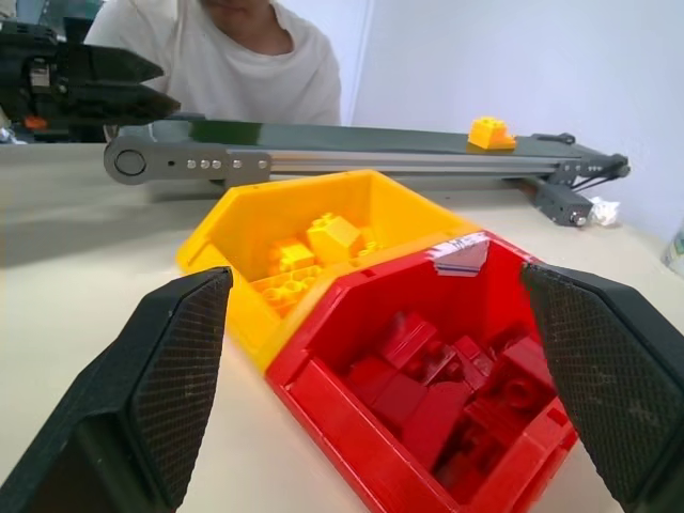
between the spot at pixel x=284, y=247 and the spot at pixel x=245, y=78 which is further from camera
(A) the spot at pixel x=284, y=247
(B) the spot at pixel x=245, y=78
(B)

Could you check if the spot at pixel x=253, y=271 is closer to the camera than 22 centimetres?
(A) No
(B) Yes
(A)

In the actual world, the spot at pixel x=245, y=78 is how far from the spot at pixel x=135, y=328?
(A) 53.2 centimetres
(B) 109.2 centimetres
(C) 76.2 centimetres
(C)

Which would the camera see as farther away: the spot at pixel x=558, y=327 or the spot at pixel x=167, y=379?
(A) the spot at pixel x=558, y=327
(B) the spot at pixel x=167, y=379
(A)

Order the spot at pixel x=291, y=338 and the spot at pixel x=135, y=328 by distance to the camera: which is closest?
(A) the spot at pixel x=291, y=338
(B) the spot at pixel x=135, y=328
(B)

